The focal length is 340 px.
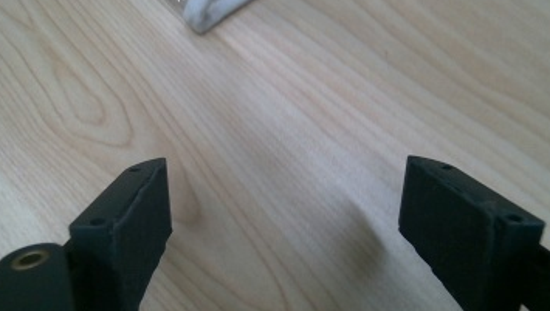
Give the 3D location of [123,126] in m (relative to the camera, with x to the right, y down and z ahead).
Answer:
(-0.055, -0.011, 0.118)

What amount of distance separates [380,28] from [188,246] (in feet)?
0.398

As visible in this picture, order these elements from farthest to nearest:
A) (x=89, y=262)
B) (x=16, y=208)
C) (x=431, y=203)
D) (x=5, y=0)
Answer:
(x=5, y=0) > (x=16, y=208) > (x=431, y=203) > (x=89, y=262)

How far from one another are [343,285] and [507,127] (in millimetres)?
93

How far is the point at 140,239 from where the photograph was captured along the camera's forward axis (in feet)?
0.228

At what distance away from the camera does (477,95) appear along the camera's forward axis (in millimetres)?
143

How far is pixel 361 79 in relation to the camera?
5.46 inches

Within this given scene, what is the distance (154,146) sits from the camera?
0.116 m

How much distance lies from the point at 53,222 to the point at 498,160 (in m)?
0.159

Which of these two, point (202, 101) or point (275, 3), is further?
point (275, 3)

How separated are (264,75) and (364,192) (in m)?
0.059

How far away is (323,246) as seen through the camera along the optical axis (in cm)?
11.2

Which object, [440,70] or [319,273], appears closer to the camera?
[319,273]

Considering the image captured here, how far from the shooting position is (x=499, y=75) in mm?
149

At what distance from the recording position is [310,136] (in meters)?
0.126

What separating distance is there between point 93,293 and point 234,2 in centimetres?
12.3

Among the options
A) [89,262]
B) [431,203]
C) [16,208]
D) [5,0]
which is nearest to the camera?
[89,262]

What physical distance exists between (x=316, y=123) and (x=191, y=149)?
47 millimetres

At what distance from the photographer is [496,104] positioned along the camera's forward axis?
0.142 m

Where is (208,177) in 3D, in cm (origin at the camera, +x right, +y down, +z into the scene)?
(-2.3, 0.7, 11.5)

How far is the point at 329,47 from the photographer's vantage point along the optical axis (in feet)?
0.469

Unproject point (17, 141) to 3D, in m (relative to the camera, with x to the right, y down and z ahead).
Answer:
(-0.089, -0.005, 0.111)
